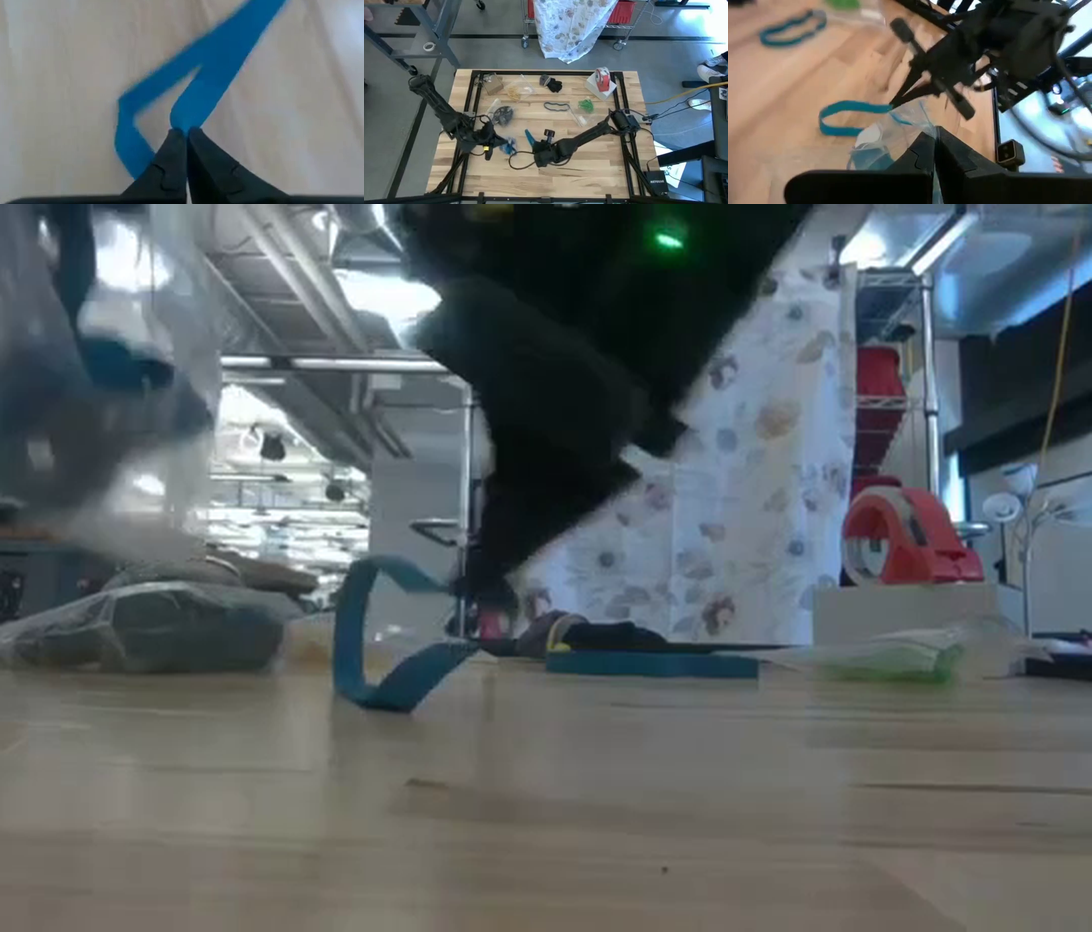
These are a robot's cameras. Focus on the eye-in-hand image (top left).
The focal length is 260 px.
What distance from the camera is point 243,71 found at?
0.611ft

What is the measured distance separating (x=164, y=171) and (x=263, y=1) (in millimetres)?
184

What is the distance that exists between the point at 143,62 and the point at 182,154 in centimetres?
9.4

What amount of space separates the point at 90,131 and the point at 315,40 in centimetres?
18.7

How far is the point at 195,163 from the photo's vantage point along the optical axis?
0.085 m

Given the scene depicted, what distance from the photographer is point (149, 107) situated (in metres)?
0.156

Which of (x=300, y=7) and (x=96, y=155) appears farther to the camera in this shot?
(x=300, y=7)

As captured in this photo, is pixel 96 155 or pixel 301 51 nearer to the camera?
pixel 96 155

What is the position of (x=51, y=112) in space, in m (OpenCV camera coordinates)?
(-0.071, 0.006, 0.137)

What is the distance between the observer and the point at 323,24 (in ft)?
0.740

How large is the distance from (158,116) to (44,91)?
0.214ft

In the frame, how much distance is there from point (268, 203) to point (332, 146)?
17.7cm

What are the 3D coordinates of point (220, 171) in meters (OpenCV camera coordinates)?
(0.010, 0.019, 0.072)

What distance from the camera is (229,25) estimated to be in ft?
0.632

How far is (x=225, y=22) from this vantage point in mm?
192

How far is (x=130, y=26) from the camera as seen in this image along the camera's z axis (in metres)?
0.166

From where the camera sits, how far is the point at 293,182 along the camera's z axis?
17.6 cm

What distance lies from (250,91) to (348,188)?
0.097 m

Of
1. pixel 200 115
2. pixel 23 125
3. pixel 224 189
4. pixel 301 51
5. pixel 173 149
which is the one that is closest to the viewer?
pixel 224 189

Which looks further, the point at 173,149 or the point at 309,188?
the point at 309,188

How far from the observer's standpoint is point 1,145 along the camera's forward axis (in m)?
0.125

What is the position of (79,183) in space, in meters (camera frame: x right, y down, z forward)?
(-0.054, 0.042, 0.132)

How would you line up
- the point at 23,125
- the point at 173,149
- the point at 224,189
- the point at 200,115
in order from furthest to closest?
the point at 200,115 → the point at 23,125 → the point at 173,149 → the point at 224,189
